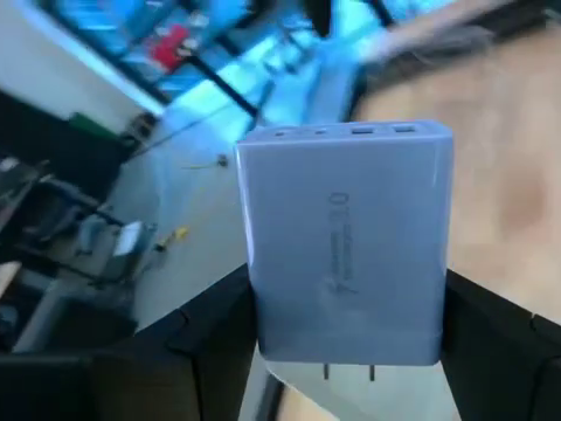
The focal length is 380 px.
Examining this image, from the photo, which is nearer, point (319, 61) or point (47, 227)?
point (319, 61)

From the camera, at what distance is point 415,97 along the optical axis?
0.578 metres

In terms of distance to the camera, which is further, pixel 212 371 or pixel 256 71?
pixel 256 71

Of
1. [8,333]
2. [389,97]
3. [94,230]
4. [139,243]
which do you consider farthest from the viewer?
[94,230]

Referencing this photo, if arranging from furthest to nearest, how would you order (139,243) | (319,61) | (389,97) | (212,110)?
1. (212,110)
2. (139,243)
3. (319,61)
4. (389,97)

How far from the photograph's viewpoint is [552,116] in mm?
400

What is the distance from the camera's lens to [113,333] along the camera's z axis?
2.571 metres

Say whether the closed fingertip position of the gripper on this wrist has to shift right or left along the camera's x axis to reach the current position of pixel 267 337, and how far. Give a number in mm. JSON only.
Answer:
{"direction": "left", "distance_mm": 21}

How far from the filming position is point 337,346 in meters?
0.090

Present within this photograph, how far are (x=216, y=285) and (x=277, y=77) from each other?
328.6 centimetres

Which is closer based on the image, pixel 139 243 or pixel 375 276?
pixel 375 276

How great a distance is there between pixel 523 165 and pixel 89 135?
495.0 centimetres

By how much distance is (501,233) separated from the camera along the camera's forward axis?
0.375m

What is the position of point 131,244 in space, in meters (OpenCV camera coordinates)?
(-1.198, 0.280, 3.137)

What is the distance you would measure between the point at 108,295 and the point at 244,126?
5.605 ft

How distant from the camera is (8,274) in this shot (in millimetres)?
2396

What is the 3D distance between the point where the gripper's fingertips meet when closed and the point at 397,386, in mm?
321

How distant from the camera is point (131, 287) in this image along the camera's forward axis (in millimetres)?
3010

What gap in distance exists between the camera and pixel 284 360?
95 mm

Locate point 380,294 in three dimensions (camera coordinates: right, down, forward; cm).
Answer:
(2.3, 1.9, 8.4)

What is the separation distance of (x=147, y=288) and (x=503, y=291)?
2.766 m

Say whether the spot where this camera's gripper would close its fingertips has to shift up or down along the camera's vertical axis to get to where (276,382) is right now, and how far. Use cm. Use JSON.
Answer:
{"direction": "down", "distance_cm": 19.6}

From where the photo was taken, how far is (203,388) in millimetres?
64

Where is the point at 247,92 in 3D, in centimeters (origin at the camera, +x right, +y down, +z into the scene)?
(-28.9, -104.2, 339.8)

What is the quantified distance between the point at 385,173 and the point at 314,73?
2871 mm

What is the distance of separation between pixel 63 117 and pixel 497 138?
16.129 ft

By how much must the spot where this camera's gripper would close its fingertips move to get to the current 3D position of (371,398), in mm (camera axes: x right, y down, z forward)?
(76, 174, 275)
